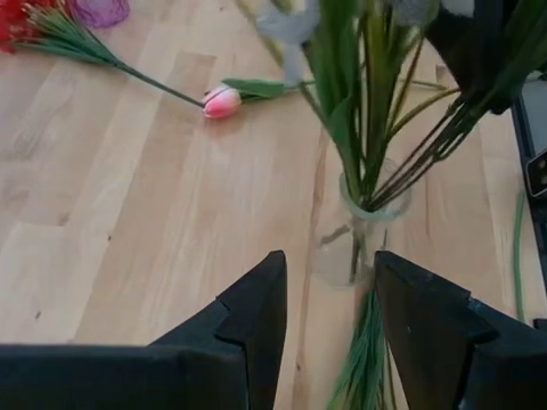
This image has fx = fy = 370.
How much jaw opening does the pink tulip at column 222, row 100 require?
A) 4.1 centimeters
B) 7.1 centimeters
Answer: A) 4.1 centimeters
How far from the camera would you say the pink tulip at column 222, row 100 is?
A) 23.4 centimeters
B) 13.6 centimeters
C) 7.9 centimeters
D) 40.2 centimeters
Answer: D) 40.2 centimeters
